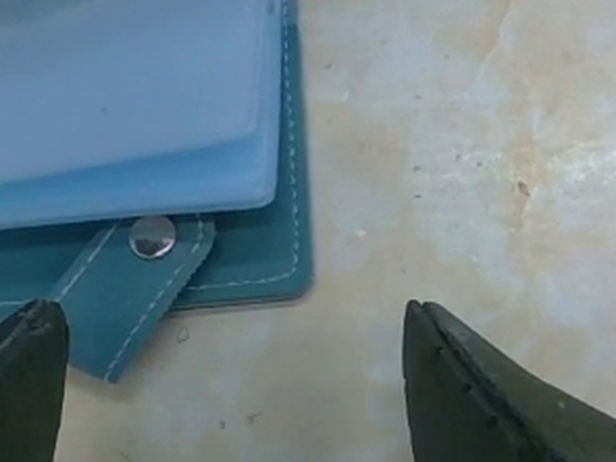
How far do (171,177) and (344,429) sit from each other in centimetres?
5.7

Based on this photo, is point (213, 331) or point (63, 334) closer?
point (63, 334)

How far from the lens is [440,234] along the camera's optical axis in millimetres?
178

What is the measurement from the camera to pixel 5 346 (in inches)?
4.71

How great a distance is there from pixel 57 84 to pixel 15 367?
86mm

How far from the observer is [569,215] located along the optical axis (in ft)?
0.568

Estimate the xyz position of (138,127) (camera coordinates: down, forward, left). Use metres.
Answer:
(-0.020, 0.171, 0.033)

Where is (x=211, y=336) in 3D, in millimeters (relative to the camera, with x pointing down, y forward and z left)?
(21, 183, 20)

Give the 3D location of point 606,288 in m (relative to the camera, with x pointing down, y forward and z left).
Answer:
(0.010, 0.168, -0.054)

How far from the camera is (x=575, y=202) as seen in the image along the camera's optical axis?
6.83 inches

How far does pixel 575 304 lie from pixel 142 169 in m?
0.084

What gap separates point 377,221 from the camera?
181mm

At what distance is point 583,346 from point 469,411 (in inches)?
2.47

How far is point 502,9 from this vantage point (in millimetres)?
187

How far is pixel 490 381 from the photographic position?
0.362 ft

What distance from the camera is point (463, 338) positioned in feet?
0.427

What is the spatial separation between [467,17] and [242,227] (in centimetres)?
6.4

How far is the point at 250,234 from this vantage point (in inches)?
7.08

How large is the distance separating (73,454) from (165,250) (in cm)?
4.8
